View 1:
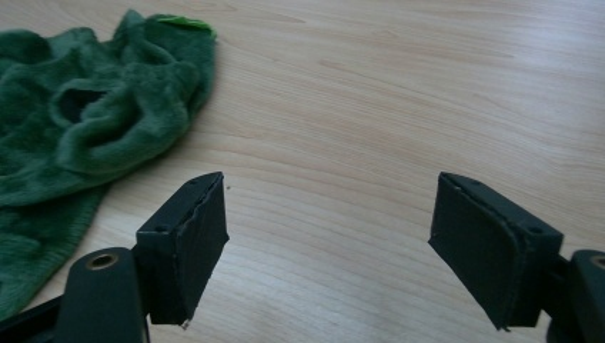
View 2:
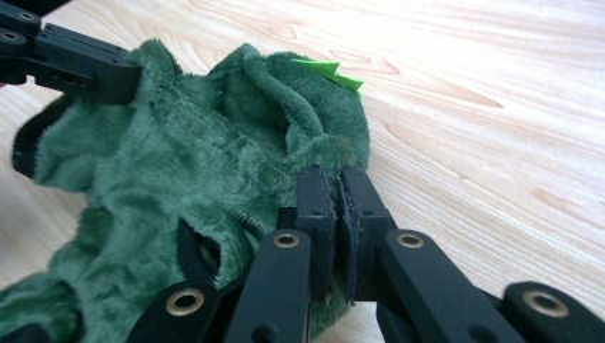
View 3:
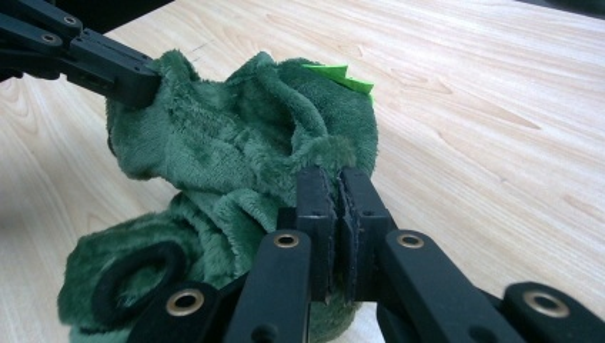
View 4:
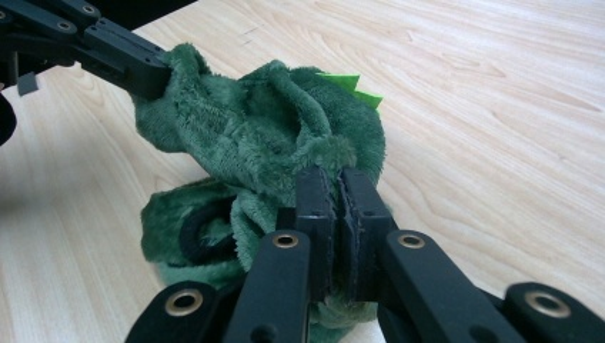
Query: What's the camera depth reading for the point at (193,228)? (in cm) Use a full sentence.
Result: The z-distance from the camera to the point at (193,228) is 17.0cm.
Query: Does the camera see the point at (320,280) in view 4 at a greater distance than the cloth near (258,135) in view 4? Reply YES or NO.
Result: NO
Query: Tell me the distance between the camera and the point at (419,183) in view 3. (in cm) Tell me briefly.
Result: The depth of the point at (419,183) in view 3 is 21.9cm.
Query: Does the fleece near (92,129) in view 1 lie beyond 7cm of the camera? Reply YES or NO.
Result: YES
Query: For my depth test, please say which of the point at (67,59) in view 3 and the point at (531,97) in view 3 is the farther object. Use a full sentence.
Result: Depth comparison of the point at (67,59) in view 3 and the point at (531,97) in view 3: the farther is the point at (531,97) in view 3.
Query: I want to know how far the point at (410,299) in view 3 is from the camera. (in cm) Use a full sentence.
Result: The estimated depth of the point at (410,299) in view 3 from the camera is 5.6cm.
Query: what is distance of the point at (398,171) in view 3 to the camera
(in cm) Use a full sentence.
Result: Measured from the camera, the point at (398,171) in view 3 is 22.6cm away.
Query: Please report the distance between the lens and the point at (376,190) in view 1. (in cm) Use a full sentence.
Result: The camera is separated from the point at (376,190) in view 1 by 17.2cm.
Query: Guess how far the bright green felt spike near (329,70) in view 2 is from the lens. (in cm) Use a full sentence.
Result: The bright green felt spike near (329,70) in view 2 lies at roughly 15.4cm from the camera.
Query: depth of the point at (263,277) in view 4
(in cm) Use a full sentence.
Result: The camera is separated from the point at (263,277) in view 4 by 5.8cm.
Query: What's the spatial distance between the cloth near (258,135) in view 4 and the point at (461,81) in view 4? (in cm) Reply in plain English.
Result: Straight-line distance, the cloth near (258,135) in view 4 to the point at (461,81) in view 4: 22.9cm.
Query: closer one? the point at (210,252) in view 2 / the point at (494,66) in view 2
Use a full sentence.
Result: Of the point at (210,252) in view 2 and the point at (494,66) in view 2, the lower depth value goes to the point at (210,252) in view 2.
